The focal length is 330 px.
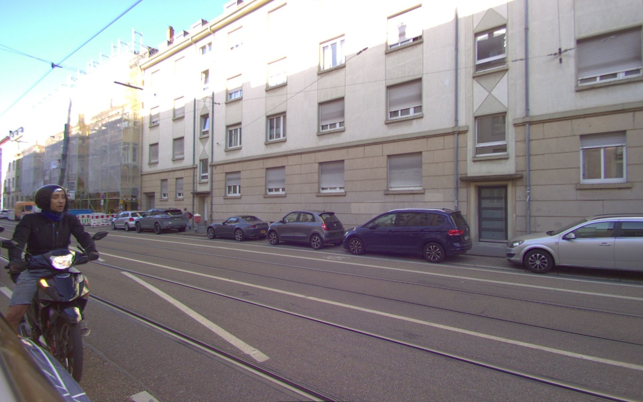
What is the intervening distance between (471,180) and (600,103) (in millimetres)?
4576

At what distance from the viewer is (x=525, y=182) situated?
481 inches

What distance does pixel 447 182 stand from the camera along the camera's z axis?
1391 cm

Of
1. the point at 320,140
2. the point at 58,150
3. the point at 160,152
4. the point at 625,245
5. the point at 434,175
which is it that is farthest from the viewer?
the point at 58,150

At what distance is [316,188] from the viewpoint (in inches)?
718

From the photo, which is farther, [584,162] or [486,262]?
[584,162]

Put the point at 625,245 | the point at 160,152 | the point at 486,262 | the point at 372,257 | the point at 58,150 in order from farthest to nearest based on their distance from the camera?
the point at 58,150
the point at 160,152
the point at 372,257
the point at 486,262
the point at 625,245

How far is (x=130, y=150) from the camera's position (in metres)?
30.4

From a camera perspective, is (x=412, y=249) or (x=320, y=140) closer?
(x=412, y=249)

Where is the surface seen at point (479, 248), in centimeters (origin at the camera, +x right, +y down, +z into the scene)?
(606, 176, 1246)

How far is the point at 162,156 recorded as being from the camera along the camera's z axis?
28.9 metres

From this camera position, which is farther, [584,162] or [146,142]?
[146,142]

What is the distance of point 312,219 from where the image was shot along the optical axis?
536 inches

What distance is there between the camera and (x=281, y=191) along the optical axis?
20.2 metres

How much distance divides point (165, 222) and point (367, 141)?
537 inches

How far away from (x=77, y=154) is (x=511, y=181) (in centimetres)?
4175

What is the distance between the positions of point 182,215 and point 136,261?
13.1 metres

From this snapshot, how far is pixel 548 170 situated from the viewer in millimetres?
11787

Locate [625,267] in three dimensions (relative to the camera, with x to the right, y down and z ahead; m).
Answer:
(7.10, 1.51, 7.68)

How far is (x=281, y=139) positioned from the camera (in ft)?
66.6

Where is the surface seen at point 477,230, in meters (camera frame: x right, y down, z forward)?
(6.42, 1.17, 13.31)

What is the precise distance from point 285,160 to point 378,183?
20.8ft

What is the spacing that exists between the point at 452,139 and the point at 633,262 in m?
7.52
